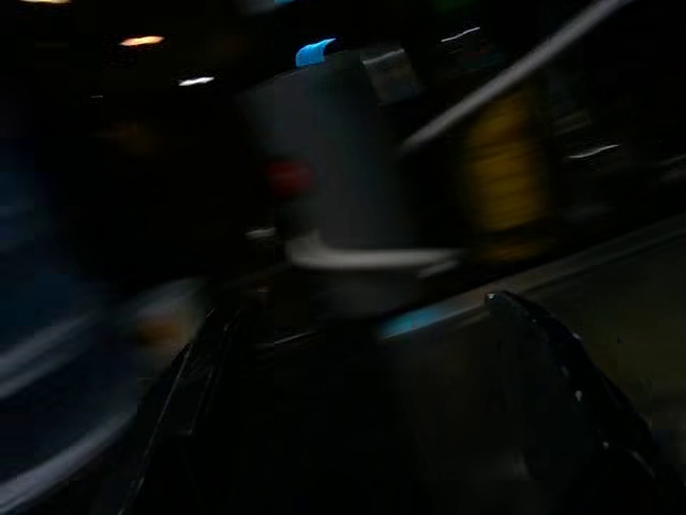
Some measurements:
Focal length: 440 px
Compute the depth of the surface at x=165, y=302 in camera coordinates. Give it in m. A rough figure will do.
~0.45 m
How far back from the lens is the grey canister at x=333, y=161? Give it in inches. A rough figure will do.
~15 in
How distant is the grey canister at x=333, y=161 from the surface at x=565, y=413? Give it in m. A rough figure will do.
~0.33 m
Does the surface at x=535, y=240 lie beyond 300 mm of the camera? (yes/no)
Yes
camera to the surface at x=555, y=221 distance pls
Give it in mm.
~454 mm
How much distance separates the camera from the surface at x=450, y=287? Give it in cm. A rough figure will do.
~44 cm
